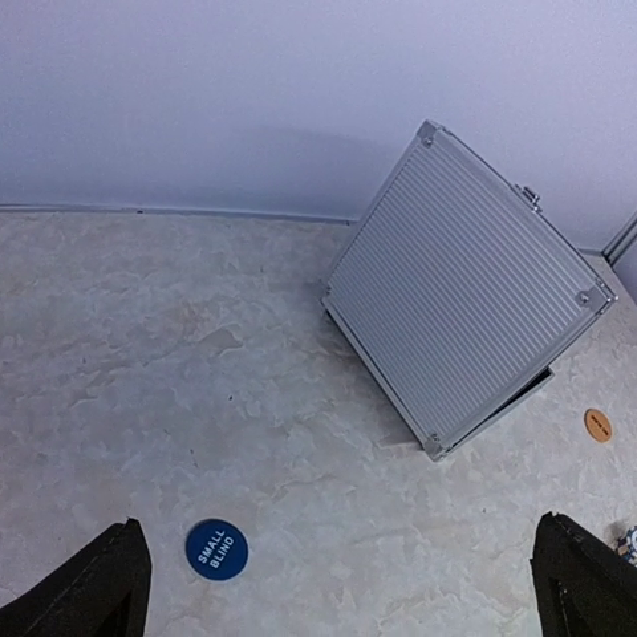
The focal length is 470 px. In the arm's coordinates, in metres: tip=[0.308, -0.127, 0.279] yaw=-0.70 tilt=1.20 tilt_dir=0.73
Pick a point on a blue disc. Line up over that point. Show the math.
Blue disc: at (215, 547)
Spot straight below the gripper: (218, 624)
Error right in the picture ≈ -0.007 m
Error up in the picture ≈ 0.061 m
Picture right, in the arm's axes = (cos(yaw), sin(yaw)) = (cos(-0.70), sin(-0.70)) = (0.765, -0.644)
Picture up, in the arm's axes = (-sin(yaw), cos(yaw)) = (0.644, 0.765)
Move = error right * picture right + error up * picture up = -0.007 * (0.765, -0.644) + 0.061 * (0.644, 0.765) = (0.034, 0.051) m
Target = tip + move = (0.308, -0.127) + (0.034, 0.051) = (0.342, -0.076) m
Length of the move = sqrt(0.034^2 + 0.051^2) = 0.061 m
Lined up before moving (within 0.02 m)? 0.061 >= 0.02, so no
